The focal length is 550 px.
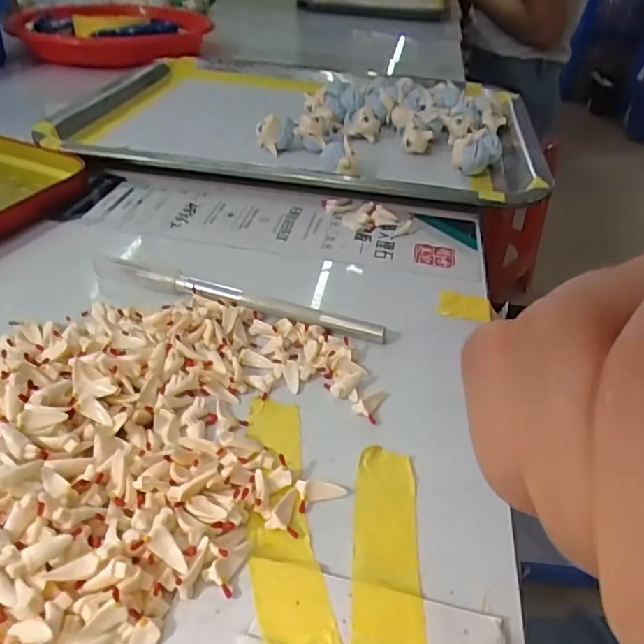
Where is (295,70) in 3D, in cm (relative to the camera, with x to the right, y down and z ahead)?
(-2.7, -25.0, 54.5)

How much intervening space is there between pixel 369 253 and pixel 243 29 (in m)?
0.714

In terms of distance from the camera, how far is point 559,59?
1.221 meters

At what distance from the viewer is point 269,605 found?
0.149 metres

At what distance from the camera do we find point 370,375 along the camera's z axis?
0.747 ft

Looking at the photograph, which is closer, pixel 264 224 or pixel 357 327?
pixel 357 327

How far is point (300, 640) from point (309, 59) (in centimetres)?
78.0

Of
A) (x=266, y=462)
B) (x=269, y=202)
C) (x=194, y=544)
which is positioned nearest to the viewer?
(x=194, y=544)

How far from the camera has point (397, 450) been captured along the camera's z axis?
0.650 ft

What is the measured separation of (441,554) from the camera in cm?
16.6

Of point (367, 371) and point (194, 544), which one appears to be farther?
point (367, 371)

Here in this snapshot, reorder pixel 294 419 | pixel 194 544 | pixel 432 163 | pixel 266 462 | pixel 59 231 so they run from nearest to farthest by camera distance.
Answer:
pixel 194 544, pixel 266 462, pixel 294 419, pixel 59 231, pixel 432 163

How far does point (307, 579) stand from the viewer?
15.6 cm

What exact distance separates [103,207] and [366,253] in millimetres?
166

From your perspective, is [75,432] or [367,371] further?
[367,371]

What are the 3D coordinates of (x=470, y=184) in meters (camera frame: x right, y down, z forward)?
(0.107, -0.100, 0.395)

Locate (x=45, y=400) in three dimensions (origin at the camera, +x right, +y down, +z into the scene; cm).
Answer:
(-9.5, 2.7, 18.7)

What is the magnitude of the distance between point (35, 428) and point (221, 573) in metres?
0.079

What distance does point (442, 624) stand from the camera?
0.149 m

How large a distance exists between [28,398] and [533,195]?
289mm

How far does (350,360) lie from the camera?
0.228m

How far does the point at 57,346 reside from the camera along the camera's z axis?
21.4 cm

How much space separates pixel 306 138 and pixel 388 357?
0.712 ft
